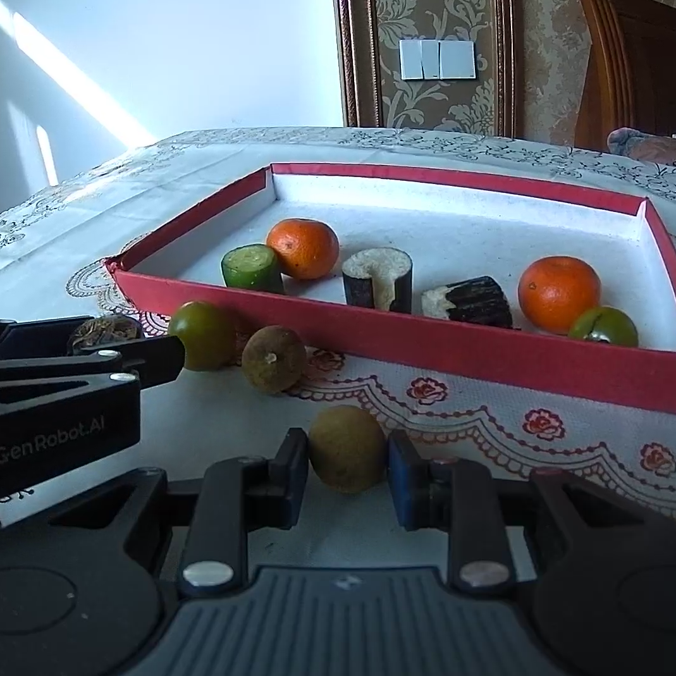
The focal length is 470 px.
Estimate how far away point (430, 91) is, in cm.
92.5
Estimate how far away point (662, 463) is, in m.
0.15
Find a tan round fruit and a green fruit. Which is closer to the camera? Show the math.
Tan round fruit: at (348, 449), depth ≈ 13.2 cm
Green fruit: at (207, 332), depth ≈ 21.4 cm
Depths: 13.2 < 21.4
Answer: tan round fruit
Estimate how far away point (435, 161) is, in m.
0.48
